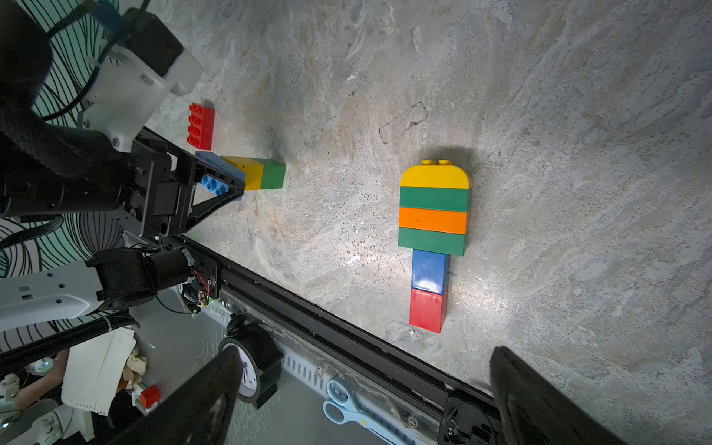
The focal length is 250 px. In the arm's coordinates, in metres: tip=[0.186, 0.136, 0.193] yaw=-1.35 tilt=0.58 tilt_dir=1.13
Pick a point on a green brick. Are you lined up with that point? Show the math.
Green brick: at (451, 200)
Where the gripper would land: (442, 258)
Offset right in the picture ≈ 0.006 m
Offset up in the picture ≈ 0.051 m
Picture right, in the arm's axes = (cos(yaw), sin(yaw)) = (cos(-1.35), sin(-1.35)) = (0.219, -0.976)
Picture up, in the arm's axes = (-sin(yaw), cos(yaw)) = (0.976, 0.219)
Move = offset right * picture right + offset up * picture up = 0.006 * (0.219, -0.976) + 0.051 * (0.976, 0.219) = (0.051, 0.005) m
New position = tip + move = (0.186, 0.136) + (0.051, 0.005) = (0.237, 0.141) m
Length of the move = sqrt(0.051^2 + 0.005^2) = 0.051 m
Lined up (within 0.02 m)? 0.051 >= 0.02, so no
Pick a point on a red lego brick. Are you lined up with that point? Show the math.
Red lego brick: at (428, 305)
Where the gripper would land: (442, 258)
Offset right in the picture ≈ -0.011 m
Offset up in the picture ≈ -0.047 m
Picture right, in the arm's axes = (cos(yaw), sin(yaw)) = (cos(-1.35), sin(-1.35)) = (0.219, -0.976)
Picture up, in the arm's axes = (-sin(yaw), cos(yaw)) = (0.976, 0.219)
Move = offset right * picture right + offset up * picture up = -0.011 * (0.219, -0.976) + (-0.047) * (0.976, 0.219) = (-0.048, 0.000) m
New position = tip + move = (0.186, 0.136) + (-0.048, 0.000) = (0.138, 0.136) m
Length of the move = sqrt((-0.048)^2 + 0.000^2) = 0.048 m
Lined up (within 0.02 m)? 0.048 >= 0.02, so no
